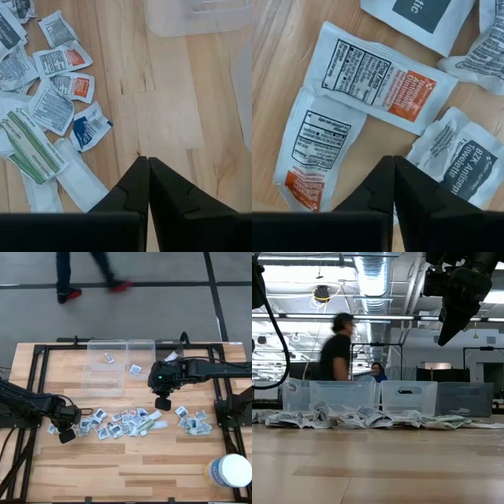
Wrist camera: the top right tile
(1) How much distance separates the camera from the BZK towelette packet at (466, 161) (inches)? Reply in plain English.
Solution: 4.7 inches or so.
(2) Edge to edge, how wide is the orange-print packet at (314, 151) (inches)? Reply in plain English.
Solution: I'd say 1.1 inches.
